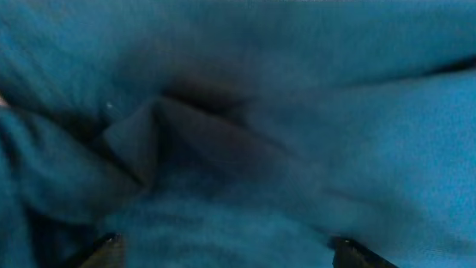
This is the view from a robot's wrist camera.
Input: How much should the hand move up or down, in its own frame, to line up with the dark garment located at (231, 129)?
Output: 35 mm up
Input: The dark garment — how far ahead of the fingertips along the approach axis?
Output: 23 mm
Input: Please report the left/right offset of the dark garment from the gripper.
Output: 1 mm right
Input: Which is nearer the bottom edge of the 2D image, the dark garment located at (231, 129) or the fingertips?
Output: the fingertips
